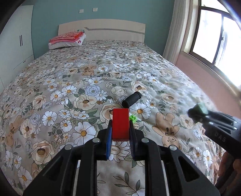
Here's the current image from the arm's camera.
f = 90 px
- What's the extra depth of pixel column 161, row 140 beyond the slim red block at column 120, row 124? (in meters) A rough figure will do. Digits only.
= 0.14
- Distance of pixel column 116, row 98 from camera < 0.26 m? Reply YES or NO.
= NO
- please estimate depth for pixel column 182, row 43
(in meters) A rough figure will do. Digits only.
= 1.23
- Measure pixel column 169, row 115 to the slim red block at column 120, row 124, straight line. (in meters) A rough figure will do. Digits only.
= 0.29
- Pick the farther one: pixel column 169, row 115 or pixel column 159, row 40.
= pixel column 159, row 40
- Is pixel column 164, row 69 nearer to the camera than pixel column 69, row 135, or the other way round?
= pixel column 69, row 135
